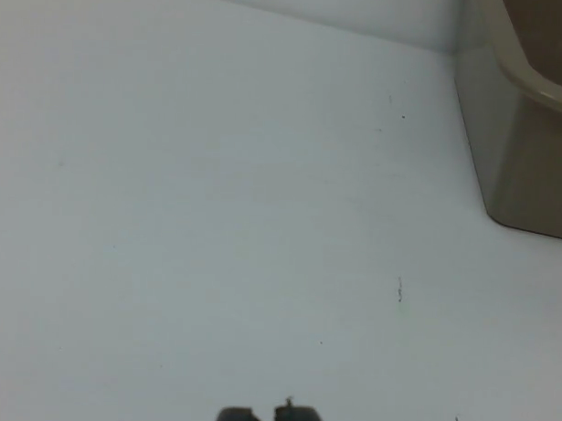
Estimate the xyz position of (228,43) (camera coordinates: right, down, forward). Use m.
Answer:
(-0.032, -0.103, 0.516)

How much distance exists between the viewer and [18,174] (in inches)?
14.43

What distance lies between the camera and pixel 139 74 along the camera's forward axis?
1.508 feet

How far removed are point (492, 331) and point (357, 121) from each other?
164 millimetres

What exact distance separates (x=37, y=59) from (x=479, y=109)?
0.24 meters

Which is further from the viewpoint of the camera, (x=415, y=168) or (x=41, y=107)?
(x=415, y=168)

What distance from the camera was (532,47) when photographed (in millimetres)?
543

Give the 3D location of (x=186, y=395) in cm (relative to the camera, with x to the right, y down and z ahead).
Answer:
(-3.4, 6.7, 29.4)

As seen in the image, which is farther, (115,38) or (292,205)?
(115,38)

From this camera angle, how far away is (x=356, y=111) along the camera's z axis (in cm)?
48.8

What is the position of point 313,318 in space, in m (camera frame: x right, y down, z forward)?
(0.014, 0.045, 0.342)

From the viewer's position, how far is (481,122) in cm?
45.6

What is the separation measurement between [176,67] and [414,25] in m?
0.18

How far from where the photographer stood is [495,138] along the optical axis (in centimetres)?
41.7

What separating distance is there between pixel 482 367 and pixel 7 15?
325 mm

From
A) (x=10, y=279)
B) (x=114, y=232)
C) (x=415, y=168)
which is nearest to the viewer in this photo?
(x=10, y=279)

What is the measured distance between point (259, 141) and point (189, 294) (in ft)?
0.42

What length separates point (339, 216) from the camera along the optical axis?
1.320ft

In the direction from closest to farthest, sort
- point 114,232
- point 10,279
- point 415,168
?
point 10,279 → point 114,232 → point 415,168

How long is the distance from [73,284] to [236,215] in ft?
0.29

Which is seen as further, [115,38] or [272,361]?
[115,38]

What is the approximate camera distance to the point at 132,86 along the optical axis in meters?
0.45

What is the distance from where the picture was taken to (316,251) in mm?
377
